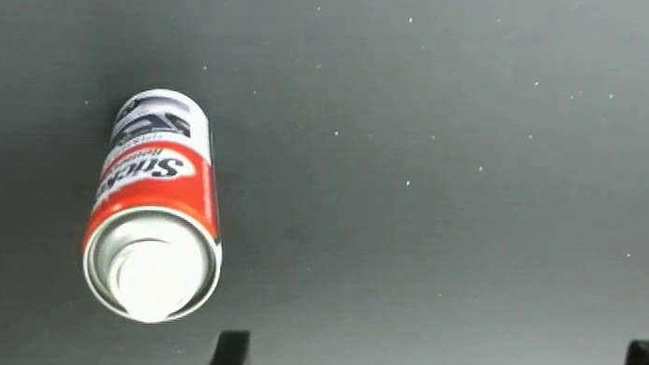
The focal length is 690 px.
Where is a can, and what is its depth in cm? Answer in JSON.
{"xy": [150, 245], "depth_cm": 24.9}
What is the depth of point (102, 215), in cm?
25.6
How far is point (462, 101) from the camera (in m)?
0.399
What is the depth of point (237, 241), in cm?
42.5
